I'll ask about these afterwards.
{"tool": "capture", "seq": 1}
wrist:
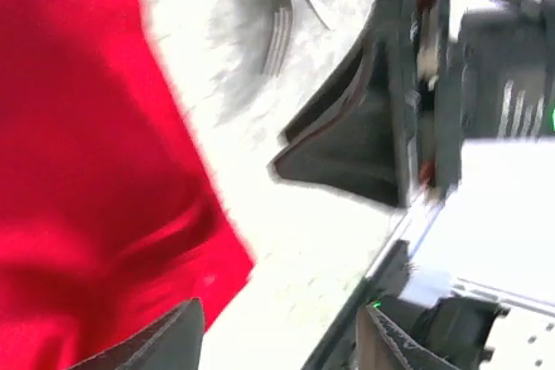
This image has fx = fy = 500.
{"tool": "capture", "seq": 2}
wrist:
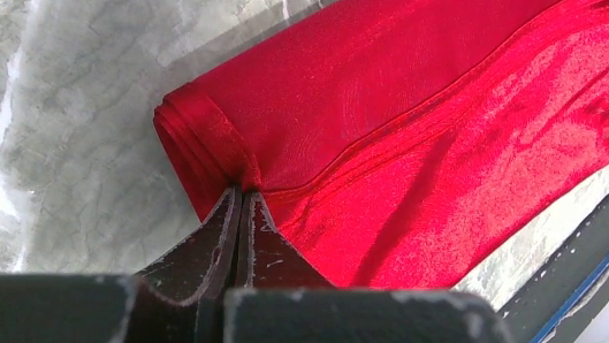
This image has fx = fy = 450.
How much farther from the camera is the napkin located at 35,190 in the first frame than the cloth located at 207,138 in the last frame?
0.081 m
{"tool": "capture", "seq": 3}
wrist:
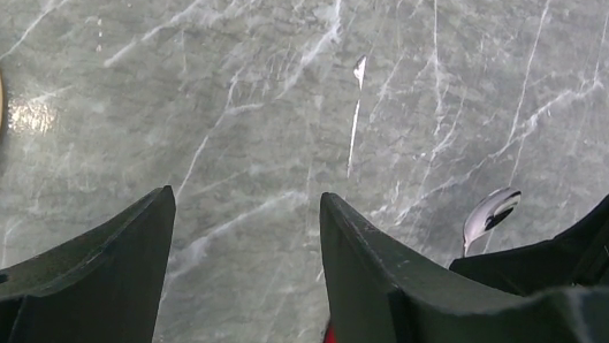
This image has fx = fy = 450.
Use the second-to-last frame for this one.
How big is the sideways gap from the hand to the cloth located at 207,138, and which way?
0.011 m left
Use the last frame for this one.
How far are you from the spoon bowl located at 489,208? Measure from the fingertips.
0.241 m
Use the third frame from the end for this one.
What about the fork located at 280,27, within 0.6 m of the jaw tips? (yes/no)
yes
